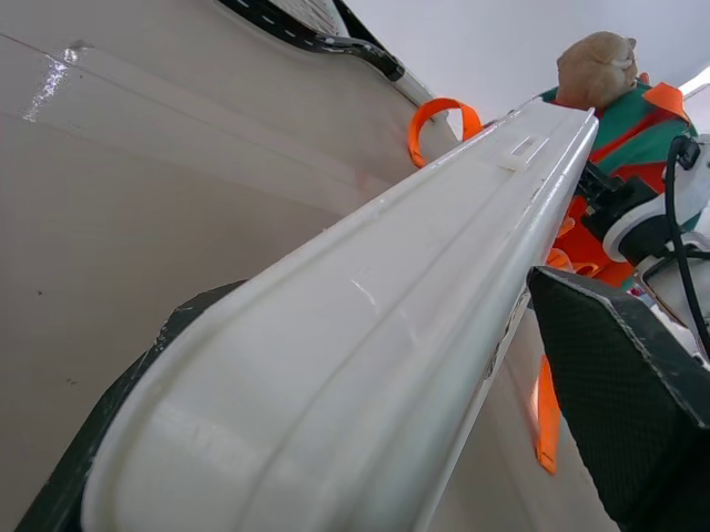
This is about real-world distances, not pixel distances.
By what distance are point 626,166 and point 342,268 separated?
372 mm

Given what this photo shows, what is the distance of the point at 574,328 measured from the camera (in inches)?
3.12

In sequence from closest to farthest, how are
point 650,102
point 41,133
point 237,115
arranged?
point 41,133 → point 237,115 → point 650,102

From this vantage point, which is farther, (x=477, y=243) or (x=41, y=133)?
(x=41, y=133)

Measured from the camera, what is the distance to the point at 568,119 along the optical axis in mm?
207

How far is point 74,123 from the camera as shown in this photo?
0.168 m

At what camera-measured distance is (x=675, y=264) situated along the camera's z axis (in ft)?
1.021

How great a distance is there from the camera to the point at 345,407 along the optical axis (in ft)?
0.199

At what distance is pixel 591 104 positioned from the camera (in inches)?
14.95

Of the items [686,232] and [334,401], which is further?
[686,232]

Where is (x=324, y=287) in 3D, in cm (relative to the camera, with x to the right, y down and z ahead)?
(-0.5, 0.3, 7.6)

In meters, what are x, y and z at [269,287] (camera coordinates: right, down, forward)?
(-0.014, 0.003, 0.073)

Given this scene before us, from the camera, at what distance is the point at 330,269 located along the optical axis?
80 mm

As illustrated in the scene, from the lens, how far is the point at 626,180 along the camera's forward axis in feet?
1.193

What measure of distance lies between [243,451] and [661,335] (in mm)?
63

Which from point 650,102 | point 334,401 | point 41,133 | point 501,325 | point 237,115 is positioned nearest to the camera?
point 334,401

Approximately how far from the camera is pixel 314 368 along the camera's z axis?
0.064 metres

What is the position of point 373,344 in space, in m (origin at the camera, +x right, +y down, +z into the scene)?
(0.003, 0.012, 0.068)

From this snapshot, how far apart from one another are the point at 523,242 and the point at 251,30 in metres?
0.337

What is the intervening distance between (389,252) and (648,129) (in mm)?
379

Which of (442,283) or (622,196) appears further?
(622,196)

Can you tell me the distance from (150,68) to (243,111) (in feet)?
0.194
